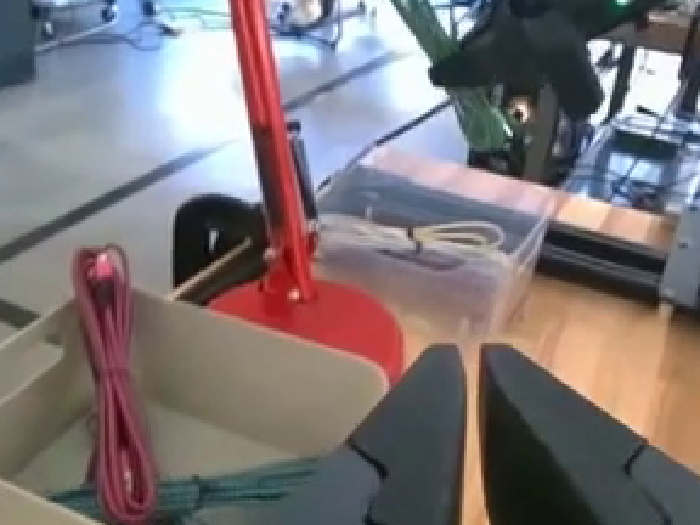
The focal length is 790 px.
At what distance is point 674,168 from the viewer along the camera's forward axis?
100.81 inches

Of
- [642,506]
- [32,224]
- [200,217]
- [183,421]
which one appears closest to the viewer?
[642,506]

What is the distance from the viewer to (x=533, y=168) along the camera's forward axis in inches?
85.90

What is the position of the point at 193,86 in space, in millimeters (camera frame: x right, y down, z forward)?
(-698, -795, 3587)

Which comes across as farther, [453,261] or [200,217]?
[200,217]

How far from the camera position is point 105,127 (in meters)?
3.10

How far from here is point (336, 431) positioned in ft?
1.48

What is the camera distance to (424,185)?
0.77 metres

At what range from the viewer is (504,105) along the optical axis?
1.741 feet

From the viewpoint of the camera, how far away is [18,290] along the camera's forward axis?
211.8cm

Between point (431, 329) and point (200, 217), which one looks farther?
point (200, 217)

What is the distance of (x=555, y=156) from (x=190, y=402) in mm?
1941

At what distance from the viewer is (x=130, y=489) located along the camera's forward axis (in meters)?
0.40

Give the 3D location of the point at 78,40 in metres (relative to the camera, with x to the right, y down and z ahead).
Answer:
(-1.363, -1.127, 4.053)

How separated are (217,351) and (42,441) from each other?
11.0cm

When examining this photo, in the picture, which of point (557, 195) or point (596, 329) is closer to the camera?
point (596, 329)

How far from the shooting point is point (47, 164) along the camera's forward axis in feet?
9.13

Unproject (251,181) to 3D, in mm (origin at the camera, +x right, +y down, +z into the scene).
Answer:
(-336, -283, 2765)

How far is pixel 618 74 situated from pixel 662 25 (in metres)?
1.08

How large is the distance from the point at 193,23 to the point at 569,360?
4.18m

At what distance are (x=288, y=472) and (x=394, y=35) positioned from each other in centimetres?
442.5

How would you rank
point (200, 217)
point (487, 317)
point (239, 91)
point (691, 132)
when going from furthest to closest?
point (239, 91)
point (691, 132)
point (200, 217)
point (487, 317)

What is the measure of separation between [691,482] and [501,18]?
48.0 cm
